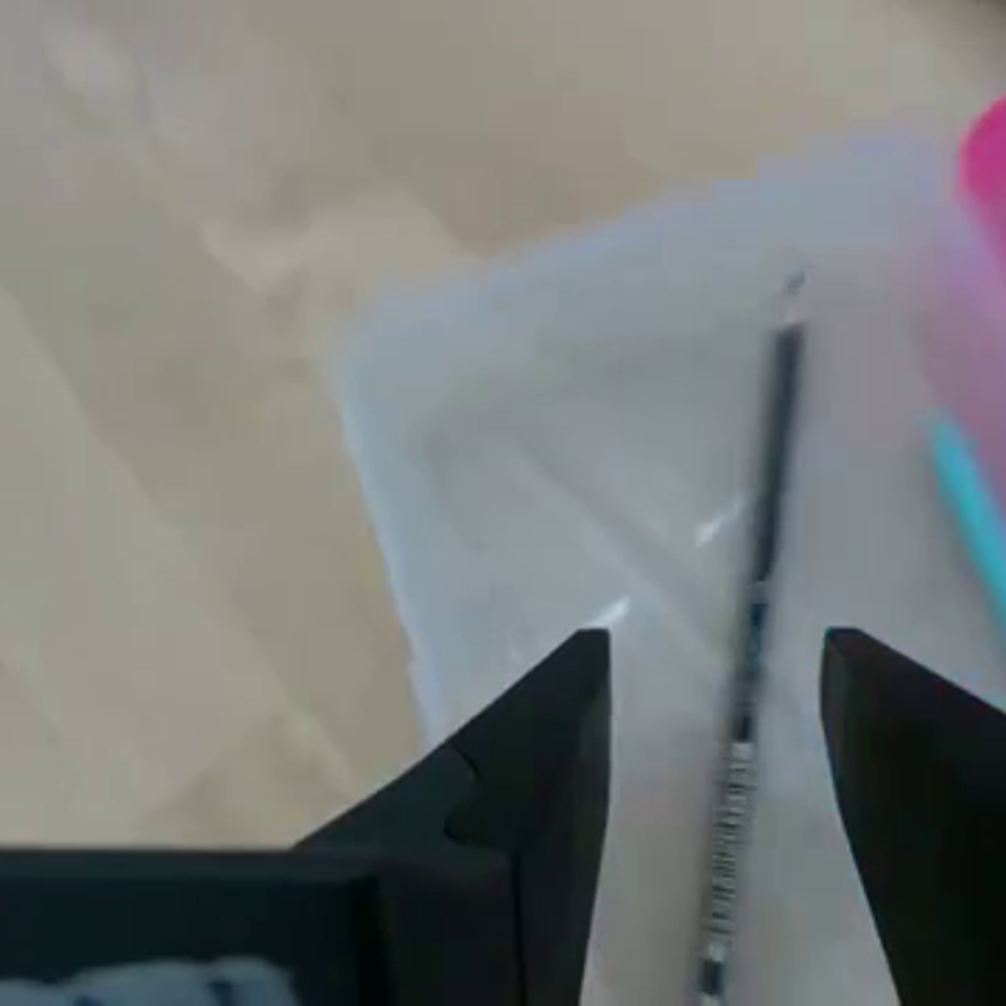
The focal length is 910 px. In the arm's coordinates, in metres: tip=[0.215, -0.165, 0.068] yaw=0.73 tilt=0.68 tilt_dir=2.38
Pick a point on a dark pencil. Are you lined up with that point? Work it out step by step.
Dark pencil: at (730, 811)
Where the gripper would land if it went straight down: (705, 721)
Gap right in the image ≈ 0.005 m
Gap up in the image ≈ -0.017 m
Image right, in the arm's axes = (cos(yaw), sin(yaw)) = (cos(0.73), sin(0.73)) = (0.745, 0.667)
Image up, in the arm's axes = (-sin(yaw), cos(yaw)) = (-0.667, 0.745)
Move = gap right × image right + gap up × image up = 0.005 × (0.745, 0.667) + (-0.017) × (-0.667, 0.745) = (0.015, -0.009) m
Goal = tip + move = (0.215, -0.165) + (0.015, -0.009) = (0.230, -0.174) m
Length of the move = √(0.015² + (-0.009)²) = 0.017 m
Lined up (within 0.02 m)? 0.017 < 0.02, so yes
